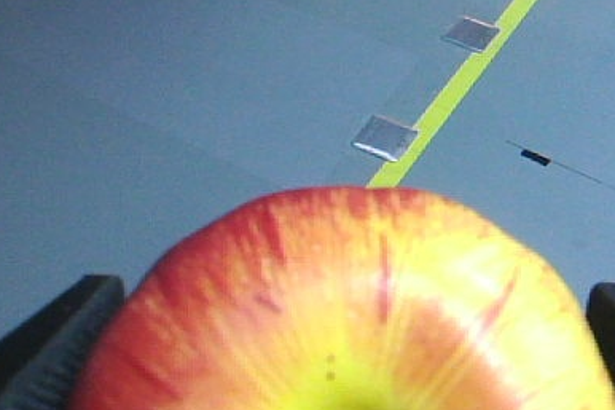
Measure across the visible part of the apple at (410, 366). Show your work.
Actual span ≈ 6.4 cm
Edges: (86, 366), (603, 366)
Apparent span = 603 - 86 = 517 px
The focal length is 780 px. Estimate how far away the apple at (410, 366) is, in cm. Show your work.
Depth = focal length · actual span / apparent span = 780 · 6.4 / 517 = 9.7 cm
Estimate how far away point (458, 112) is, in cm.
184.0
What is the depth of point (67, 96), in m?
1.898
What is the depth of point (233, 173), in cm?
171.7
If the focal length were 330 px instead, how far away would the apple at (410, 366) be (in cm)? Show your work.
Depth = focal length · actual span / apparent span = 330 · 6.4 / 517 = 4.1 cm
